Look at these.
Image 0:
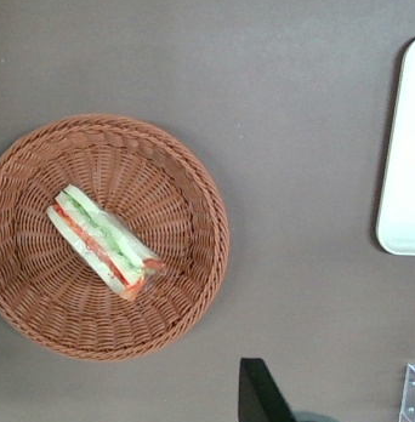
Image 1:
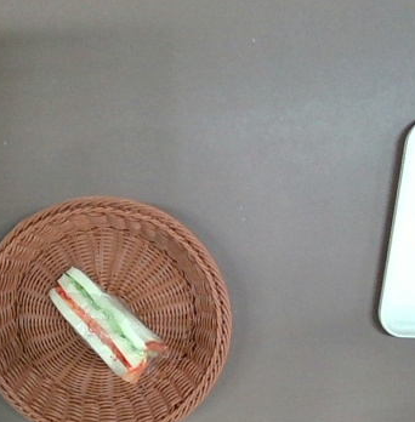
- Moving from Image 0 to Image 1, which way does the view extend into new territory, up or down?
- Up
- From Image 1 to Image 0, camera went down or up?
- Down
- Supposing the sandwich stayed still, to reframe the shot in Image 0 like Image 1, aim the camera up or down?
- Up
